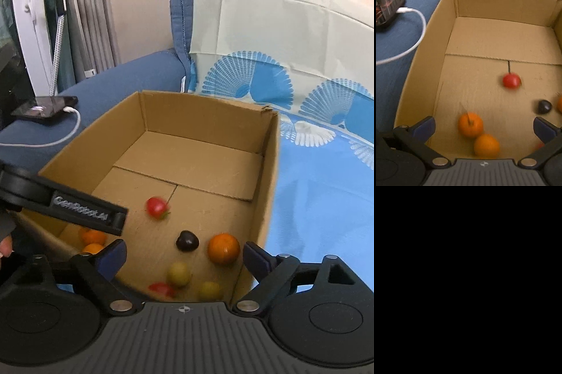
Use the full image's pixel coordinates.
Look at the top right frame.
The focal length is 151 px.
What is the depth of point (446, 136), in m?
0.234
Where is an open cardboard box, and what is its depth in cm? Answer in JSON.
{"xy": [505, 0], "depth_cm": 32.3}
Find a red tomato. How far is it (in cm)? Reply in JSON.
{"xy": [511, 81], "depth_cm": 27.3}
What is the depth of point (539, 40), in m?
0.349
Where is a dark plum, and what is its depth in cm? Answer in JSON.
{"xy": [544, 106], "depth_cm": 24.4}
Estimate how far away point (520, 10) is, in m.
0.343
